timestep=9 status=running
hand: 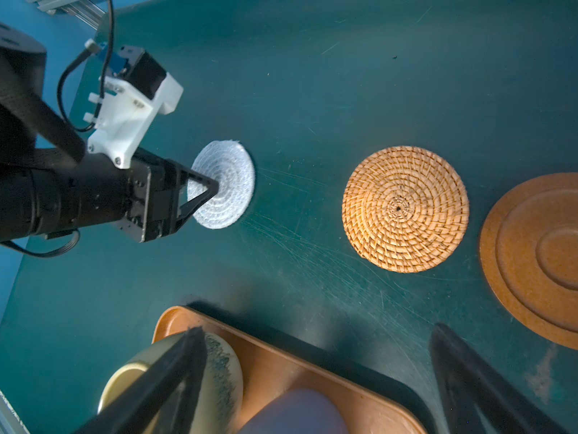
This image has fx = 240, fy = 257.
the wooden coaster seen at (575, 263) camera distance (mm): 150
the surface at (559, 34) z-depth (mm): 167
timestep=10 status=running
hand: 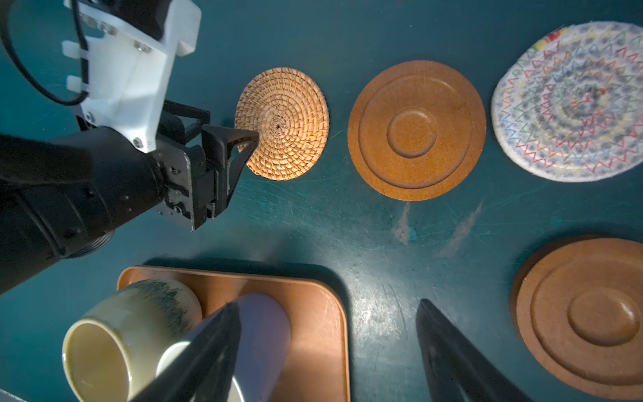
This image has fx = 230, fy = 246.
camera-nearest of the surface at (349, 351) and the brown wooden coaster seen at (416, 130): brown wooden coaster seen at (416, 130)
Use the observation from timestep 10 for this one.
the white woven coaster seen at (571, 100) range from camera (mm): 165
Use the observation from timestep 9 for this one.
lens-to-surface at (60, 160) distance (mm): 176
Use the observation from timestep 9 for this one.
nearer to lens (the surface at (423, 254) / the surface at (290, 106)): surface at (423, 254)
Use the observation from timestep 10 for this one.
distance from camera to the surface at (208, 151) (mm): 163
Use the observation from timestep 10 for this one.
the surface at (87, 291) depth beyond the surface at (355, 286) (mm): 116
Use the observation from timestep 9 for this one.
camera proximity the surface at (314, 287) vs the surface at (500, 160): surface at (500, 160)
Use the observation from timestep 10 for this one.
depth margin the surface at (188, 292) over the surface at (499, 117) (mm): 75
